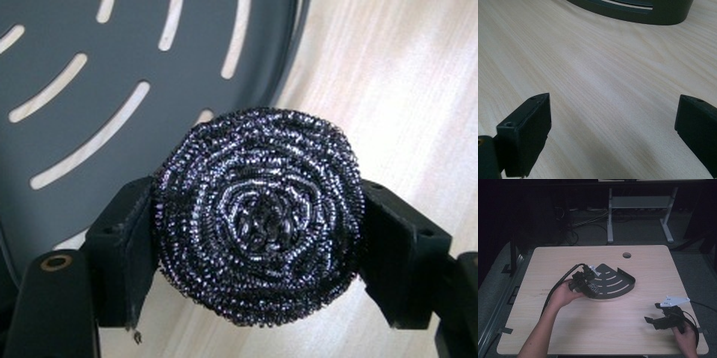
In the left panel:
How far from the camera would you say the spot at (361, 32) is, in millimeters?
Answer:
199 millimeters.
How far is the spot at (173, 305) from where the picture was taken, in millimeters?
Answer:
The spot at (173, 305) sits about 175 millimeters away.
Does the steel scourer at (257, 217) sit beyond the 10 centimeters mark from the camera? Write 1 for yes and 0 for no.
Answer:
0
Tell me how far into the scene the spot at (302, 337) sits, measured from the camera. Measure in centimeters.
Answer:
Its depth is about 18 centimeters.
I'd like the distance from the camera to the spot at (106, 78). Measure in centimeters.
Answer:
Roughly 18 centimeters.
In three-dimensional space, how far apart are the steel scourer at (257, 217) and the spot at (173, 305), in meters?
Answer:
approx 0.13 meters
